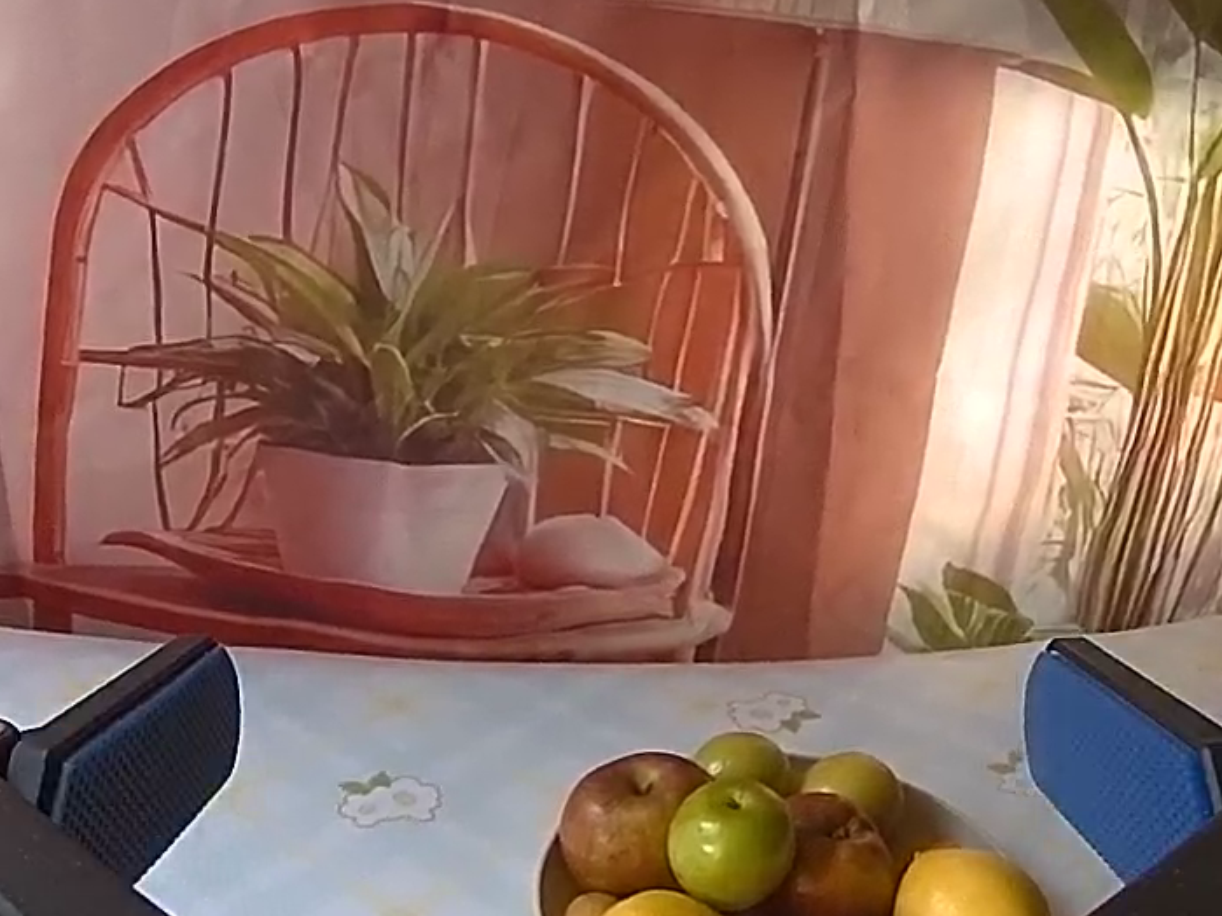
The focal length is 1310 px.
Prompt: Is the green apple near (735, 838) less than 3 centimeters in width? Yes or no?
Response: No.

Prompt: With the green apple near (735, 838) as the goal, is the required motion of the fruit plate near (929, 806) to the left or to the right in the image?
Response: Left.

